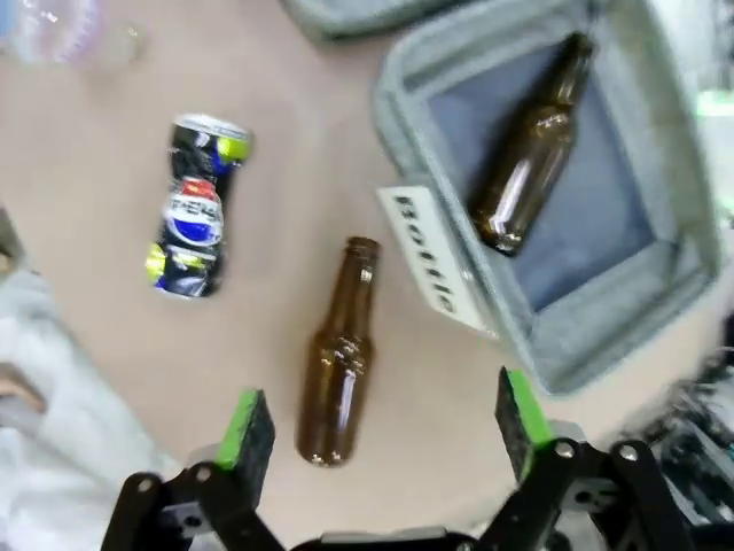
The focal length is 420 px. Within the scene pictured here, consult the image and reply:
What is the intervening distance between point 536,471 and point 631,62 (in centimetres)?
34.6

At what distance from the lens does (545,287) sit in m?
0.347

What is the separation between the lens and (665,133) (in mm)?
276

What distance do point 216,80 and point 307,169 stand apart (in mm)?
104

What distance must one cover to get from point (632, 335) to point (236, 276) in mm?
344

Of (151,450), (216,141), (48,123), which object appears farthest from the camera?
(151,450)

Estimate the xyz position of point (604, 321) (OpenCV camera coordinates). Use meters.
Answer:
(0.220, 0.037, 0.341)

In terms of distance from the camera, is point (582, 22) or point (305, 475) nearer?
point (582, 22)

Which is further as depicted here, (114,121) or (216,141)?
(114,121)

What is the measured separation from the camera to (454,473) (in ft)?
1.346

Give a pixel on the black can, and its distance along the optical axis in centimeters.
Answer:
[193,206], 26.9 centimeters

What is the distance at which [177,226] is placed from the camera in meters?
0.271

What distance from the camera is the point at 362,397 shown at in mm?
329

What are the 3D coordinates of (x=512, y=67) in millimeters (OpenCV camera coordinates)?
(117, -173, 290)

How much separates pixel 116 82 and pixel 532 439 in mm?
372

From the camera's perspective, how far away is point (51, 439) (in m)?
0.347

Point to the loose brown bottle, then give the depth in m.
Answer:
[337, 367], 0.310 m

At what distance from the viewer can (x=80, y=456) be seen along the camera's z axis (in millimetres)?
362

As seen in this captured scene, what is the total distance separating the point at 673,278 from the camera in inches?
12.80
